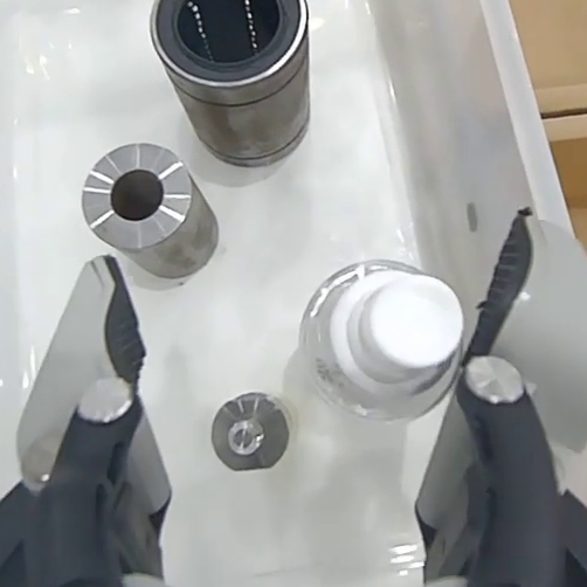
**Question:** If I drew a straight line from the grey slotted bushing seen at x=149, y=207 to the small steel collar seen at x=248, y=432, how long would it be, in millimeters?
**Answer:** That's roughly 86 mm.

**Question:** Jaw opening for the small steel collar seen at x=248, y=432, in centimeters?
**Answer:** Something like 2.4 cm.

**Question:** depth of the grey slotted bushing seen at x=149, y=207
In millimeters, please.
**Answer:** Estimated at 199 mm.

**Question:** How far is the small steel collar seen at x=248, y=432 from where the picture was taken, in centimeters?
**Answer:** Roughly 17.2 cm from the viewpoint.

